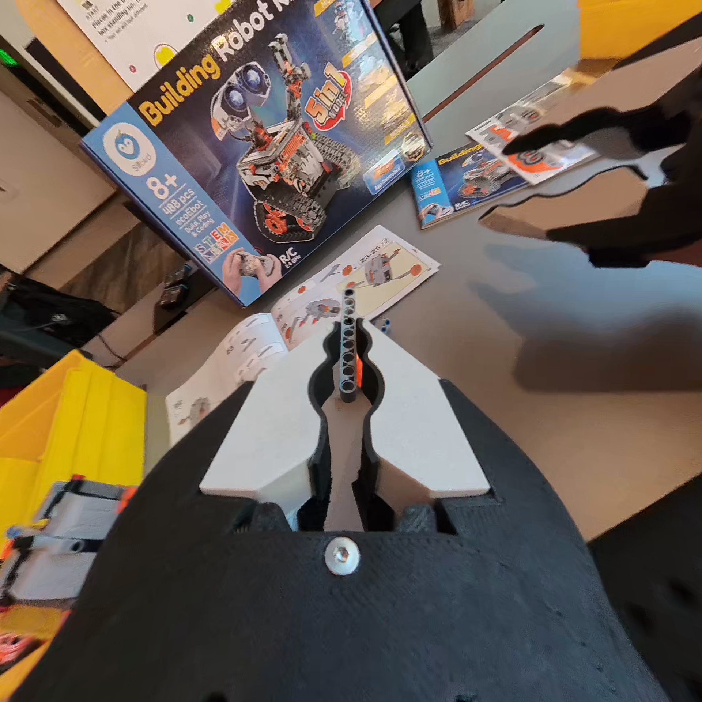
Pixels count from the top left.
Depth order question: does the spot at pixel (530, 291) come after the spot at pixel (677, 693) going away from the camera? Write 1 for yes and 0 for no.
1

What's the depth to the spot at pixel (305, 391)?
It's 91 mm away.

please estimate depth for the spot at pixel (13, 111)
The depth is 4419 mm.

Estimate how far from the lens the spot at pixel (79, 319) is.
Approximately 2098 mm.

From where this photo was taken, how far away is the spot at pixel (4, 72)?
About 4180 mm.

